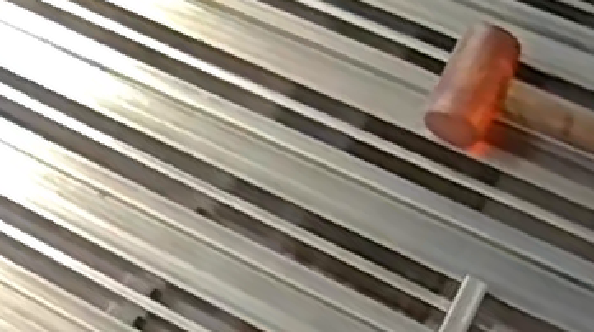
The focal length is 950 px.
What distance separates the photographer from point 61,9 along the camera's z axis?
40.68 inches

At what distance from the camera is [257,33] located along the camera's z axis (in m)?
1.008

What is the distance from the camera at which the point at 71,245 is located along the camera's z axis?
2.940 feet

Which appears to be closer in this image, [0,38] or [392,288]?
[392,288]

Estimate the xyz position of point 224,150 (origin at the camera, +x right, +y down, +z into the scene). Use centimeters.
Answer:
(-7.1, -1.5, 93.3)

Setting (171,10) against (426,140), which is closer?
(426,140)

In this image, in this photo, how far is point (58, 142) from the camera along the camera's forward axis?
0.940 meters

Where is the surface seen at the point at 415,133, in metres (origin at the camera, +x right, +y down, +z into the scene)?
(0.115, -0.031, 0.922)

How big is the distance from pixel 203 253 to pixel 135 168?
0.116 m

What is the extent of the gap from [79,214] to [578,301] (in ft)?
1.538

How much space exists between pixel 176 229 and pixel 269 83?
0.186 metres

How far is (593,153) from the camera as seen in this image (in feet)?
2.921

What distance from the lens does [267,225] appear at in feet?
2.925

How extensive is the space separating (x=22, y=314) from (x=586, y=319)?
0.504 metres

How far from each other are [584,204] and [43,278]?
50.8cm

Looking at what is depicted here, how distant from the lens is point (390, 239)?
0.871m

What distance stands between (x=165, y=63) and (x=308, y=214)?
23.6cm

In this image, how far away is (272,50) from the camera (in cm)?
99.6

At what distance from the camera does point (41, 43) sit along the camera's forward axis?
101.7cm

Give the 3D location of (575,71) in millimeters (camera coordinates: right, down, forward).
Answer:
(280, -95, 951)

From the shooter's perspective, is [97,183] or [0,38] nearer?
[97,183]
